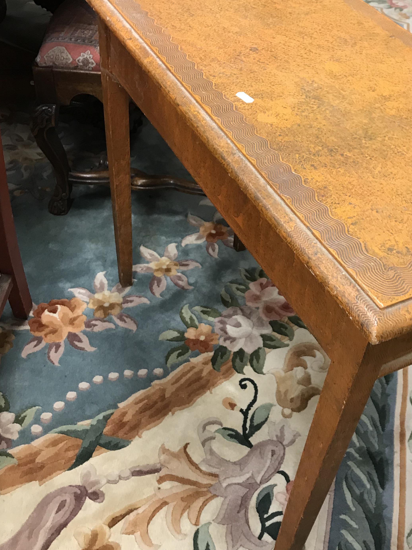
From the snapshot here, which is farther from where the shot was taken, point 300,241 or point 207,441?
point 207,441

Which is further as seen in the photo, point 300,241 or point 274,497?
point 274,497

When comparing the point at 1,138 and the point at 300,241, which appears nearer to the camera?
the point at 300,241

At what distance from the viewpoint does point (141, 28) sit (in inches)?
32.9

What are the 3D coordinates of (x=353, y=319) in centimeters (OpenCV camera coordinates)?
(13, 4, 49)

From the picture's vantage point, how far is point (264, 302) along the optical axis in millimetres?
1429

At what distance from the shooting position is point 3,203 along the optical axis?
3.68 feet

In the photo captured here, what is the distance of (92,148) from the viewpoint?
6.04ft

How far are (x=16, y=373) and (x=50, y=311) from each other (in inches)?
7.4

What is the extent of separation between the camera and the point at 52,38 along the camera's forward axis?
1.36 meters

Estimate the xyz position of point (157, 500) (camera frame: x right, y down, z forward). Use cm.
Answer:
(-9, 43, 106)

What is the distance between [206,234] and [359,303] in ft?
3.74

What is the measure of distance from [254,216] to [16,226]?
111 cm

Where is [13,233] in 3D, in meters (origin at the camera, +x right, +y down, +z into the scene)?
(-0.42, -0.09, 1.20)

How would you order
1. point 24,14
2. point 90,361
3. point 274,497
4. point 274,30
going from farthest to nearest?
point 24,14 > point 90,361 > point 274,497 > point 274,30

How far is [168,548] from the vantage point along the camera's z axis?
3.28ft

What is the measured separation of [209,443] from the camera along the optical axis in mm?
1149

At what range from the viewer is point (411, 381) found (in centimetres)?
129

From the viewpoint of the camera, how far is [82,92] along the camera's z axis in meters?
1.39

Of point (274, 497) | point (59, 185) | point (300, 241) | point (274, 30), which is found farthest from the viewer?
point (59, 185)

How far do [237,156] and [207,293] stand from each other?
837 mm

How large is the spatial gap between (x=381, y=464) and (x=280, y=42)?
84 cm

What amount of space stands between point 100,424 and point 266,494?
37 centimetres
